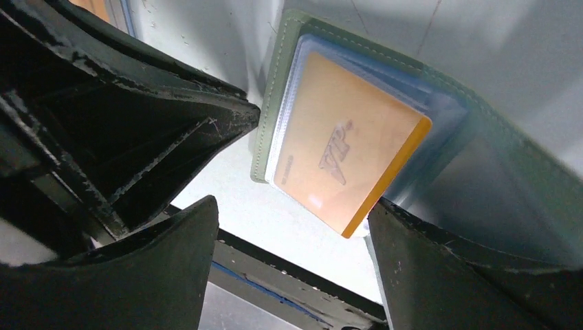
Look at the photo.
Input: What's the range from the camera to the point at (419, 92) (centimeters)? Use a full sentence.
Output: The range from the camera to the point at (419, 92) is 11.2 cm.
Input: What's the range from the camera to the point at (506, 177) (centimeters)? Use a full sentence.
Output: The range from the camera to the point at (506, 177) is 12.7 cm.
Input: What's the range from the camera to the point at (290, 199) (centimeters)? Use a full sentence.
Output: The range from the camera to the point at (290, 199) is 20.2 cm.
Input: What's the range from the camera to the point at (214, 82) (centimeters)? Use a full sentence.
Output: The range from the camera to the point at (214, 82) is 13.3 cm.
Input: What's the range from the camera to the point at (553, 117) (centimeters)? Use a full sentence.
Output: The range from the camera to the point at (553, 117) is 10.6 cm.
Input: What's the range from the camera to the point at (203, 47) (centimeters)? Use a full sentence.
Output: The range from the camera to the point at (203, 47) is 14.7 cm.
